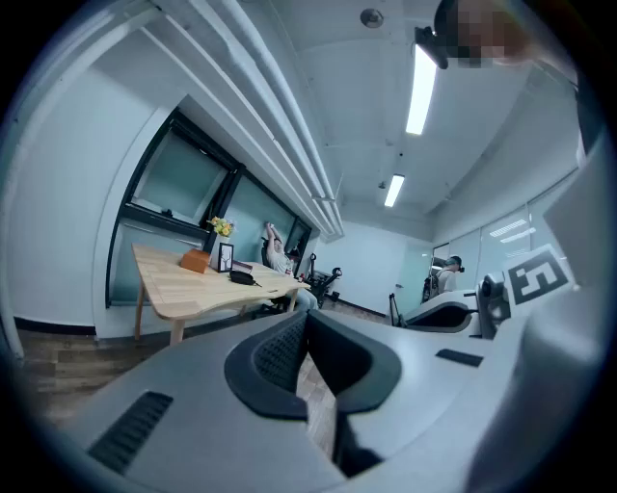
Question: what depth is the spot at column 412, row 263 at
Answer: Approximately 3.79 m

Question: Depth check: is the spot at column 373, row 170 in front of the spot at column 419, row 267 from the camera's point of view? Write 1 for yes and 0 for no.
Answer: 1

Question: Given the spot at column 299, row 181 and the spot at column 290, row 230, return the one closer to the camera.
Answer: The spot at column 299, row 181

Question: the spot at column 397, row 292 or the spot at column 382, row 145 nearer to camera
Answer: The spot at column 382, row 145

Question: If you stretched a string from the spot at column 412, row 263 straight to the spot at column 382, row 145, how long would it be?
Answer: Approximately 3.40 m

